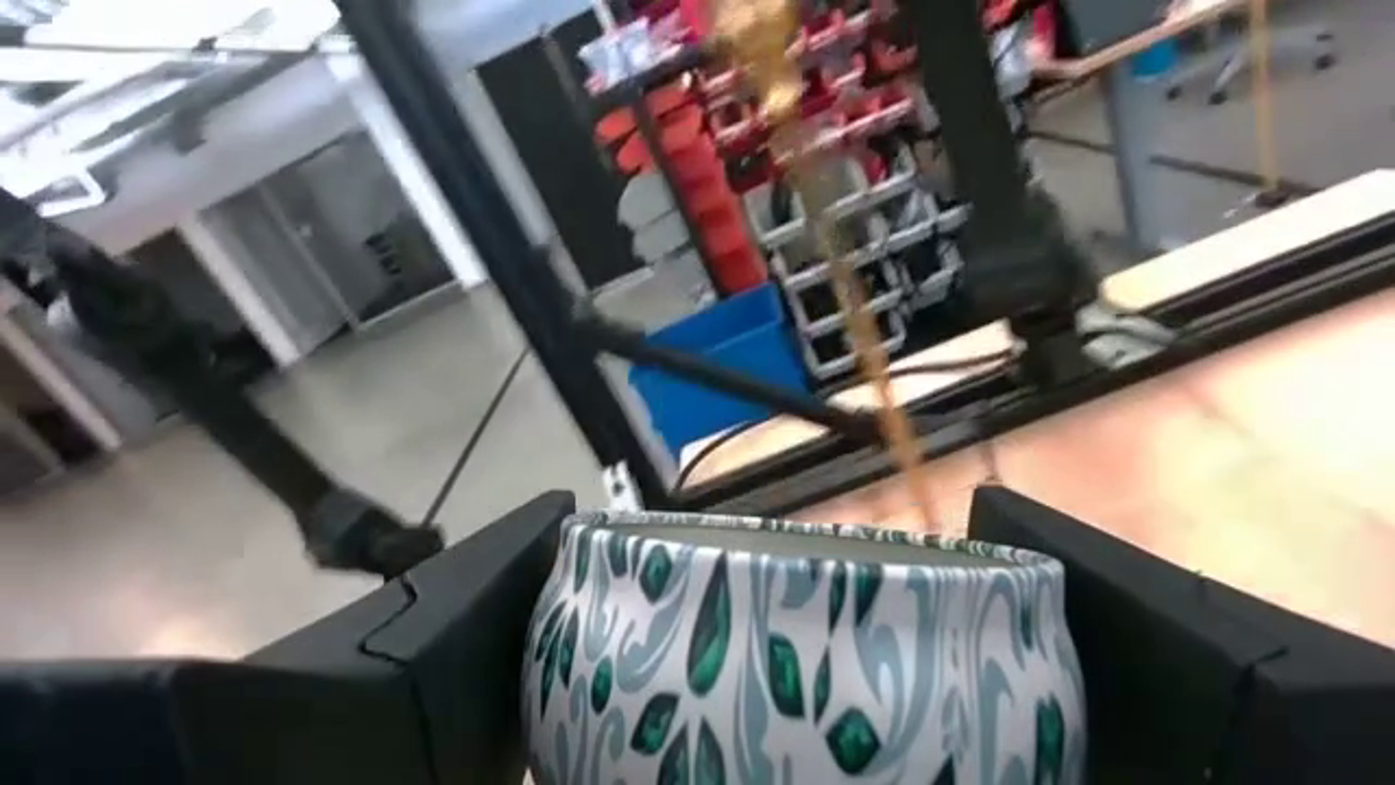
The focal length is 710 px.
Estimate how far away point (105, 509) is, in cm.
463.5
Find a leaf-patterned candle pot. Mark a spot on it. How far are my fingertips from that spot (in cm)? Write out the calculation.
Where the fingertips would meet: pixel (769, 516), depth ≈ 10.9 cm
Leaf-patterned candle pot: pixel (805, 650), depth ≈ 6.2 cm
Forward = object depth − fingertip depth = 6.2 − 10.9 = -4.7 cm
Right of the fingertips ≈ -0.1 cm
Down from the fingertips ≈ 0.4 cm
Straight-line distance = √(forward² + right² + down²) = √((-4.7)² + (-0.1)² + 0.4²) = 4.7 cm
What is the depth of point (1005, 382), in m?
0.61
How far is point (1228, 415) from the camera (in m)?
0.50
